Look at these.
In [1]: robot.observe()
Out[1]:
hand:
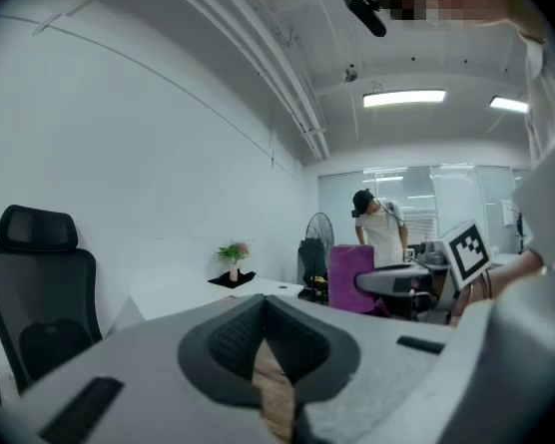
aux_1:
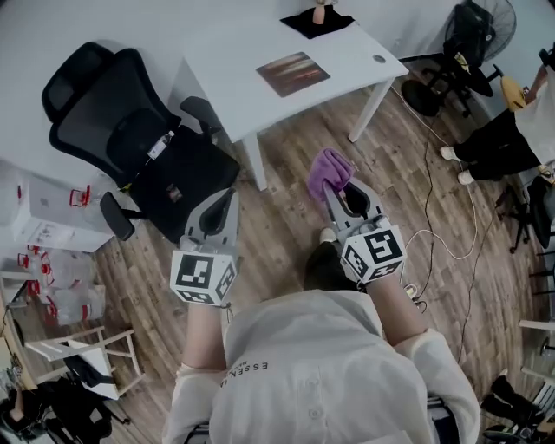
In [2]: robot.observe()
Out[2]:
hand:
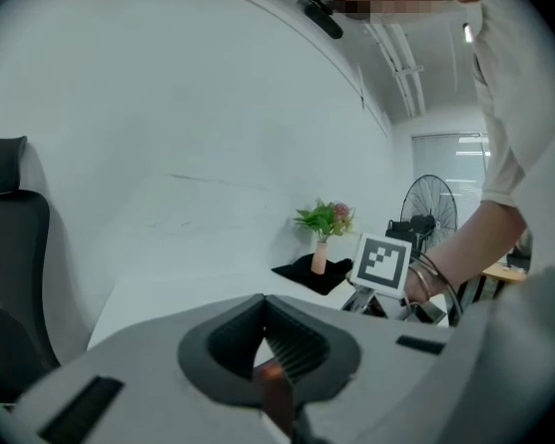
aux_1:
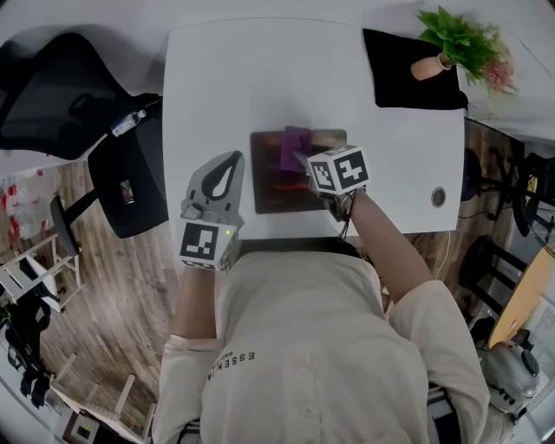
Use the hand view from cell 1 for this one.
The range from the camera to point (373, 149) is 2.53 m.
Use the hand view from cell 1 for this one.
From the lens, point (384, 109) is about 2.32 m away.
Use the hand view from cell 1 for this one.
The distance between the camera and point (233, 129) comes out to 1.30 m.
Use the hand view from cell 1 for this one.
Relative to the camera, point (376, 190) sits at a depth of 2.49 m.
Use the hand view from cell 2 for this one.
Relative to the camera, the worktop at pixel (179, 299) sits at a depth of 0.30 m.
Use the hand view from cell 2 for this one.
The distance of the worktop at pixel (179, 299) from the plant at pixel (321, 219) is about 0.51 m.
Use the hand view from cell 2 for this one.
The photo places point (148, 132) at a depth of 0.28 m.
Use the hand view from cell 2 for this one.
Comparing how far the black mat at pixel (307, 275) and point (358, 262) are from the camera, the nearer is point (358, 262).
